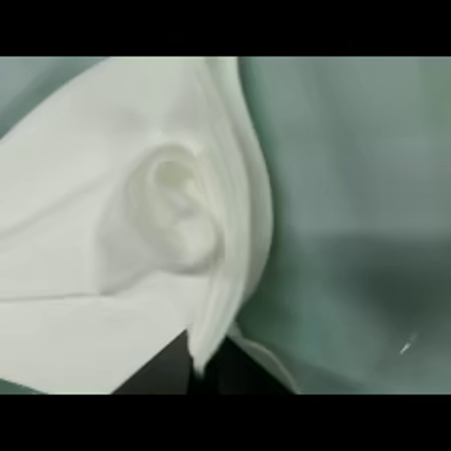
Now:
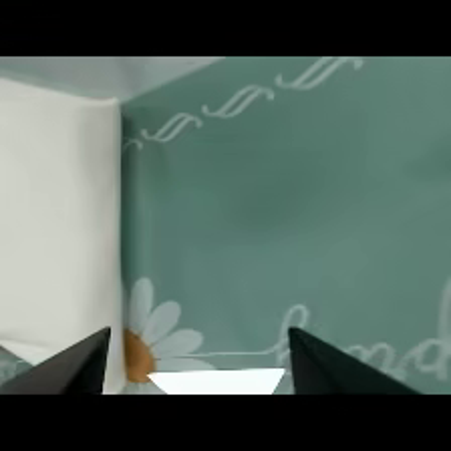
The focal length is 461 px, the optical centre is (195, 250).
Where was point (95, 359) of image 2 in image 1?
on the gripper
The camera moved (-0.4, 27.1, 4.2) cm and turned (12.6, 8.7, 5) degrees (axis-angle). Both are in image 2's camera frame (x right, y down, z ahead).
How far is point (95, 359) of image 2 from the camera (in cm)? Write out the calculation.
Same point in image 1: it moves with the camera, so can't triangulate
Depth: about 17.2 cm
